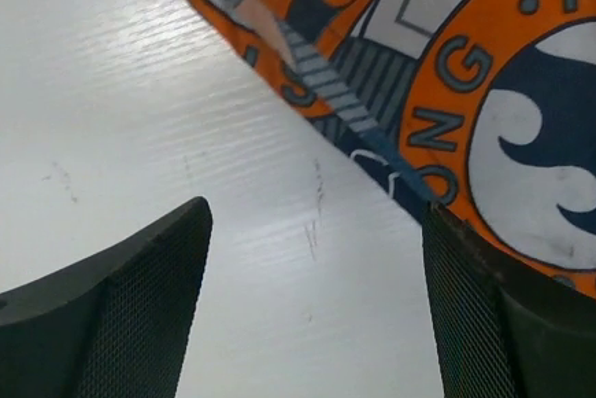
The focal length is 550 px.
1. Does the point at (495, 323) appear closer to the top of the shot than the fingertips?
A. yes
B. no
B
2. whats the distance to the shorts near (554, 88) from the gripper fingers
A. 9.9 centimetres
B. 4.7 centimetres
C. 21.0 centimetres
A
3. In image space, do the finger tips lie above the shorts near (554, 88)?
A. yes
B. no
B
